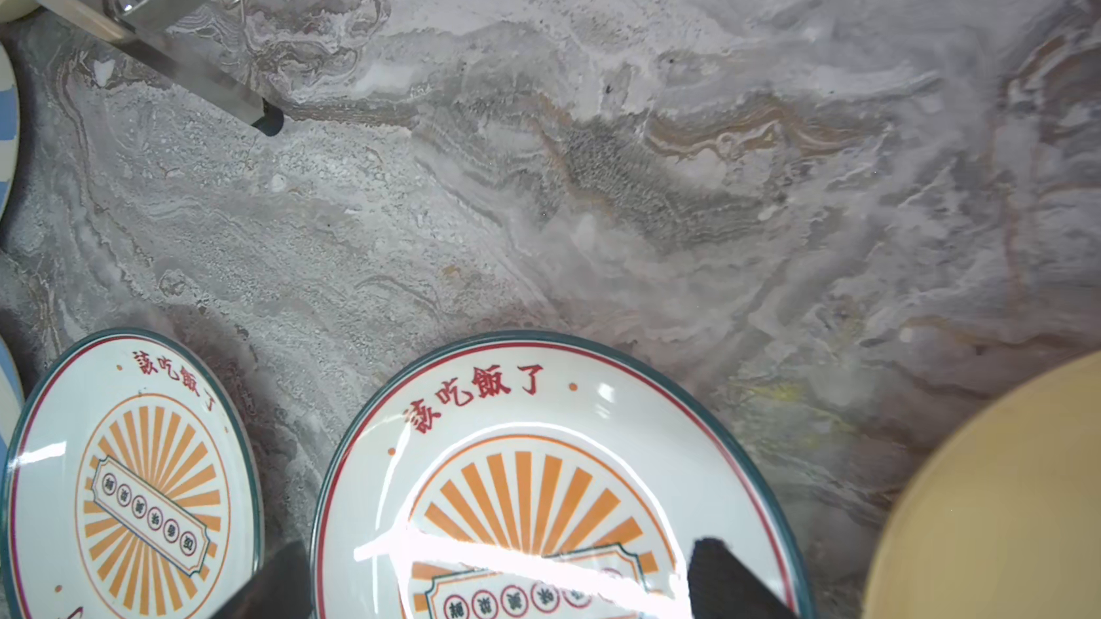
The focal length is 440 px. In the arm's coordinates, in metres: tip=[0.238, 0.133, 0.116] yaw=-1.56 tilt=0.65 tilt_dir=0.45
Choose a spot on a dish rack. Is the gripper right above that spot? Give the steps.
Dish rack: pixel (120, 16)
Going straight down, the gripper lands at: (564, 464)
Error right in the image ≈ -0.159 m
Error up in the image ≈ 0.170 m
Image right, in the arm's axes = (cos(yaw), sin(yaw)) = (cos(-1.56), sin(-1.56)) = (0.011, -1.000)
Image up, in the arm's axes = (-sin(yaw), cos(yaw)) = (1.000, 0.011)
Move = error right * image right + error up * image up = -0.159 * (0.011, -1.000) + 0.170 * (1.000, 0.011) = (0.168, 0.161) m
New position = tip + move = (0.238, 0.133) + (0.168, 0.161) = (0.406, 0.294) m
Length of the move = sqrt(0.168^2 + 0.161^2) = 0.233 m
Lined up (within 0.02 m)? 0.233 >= 0.02, so no
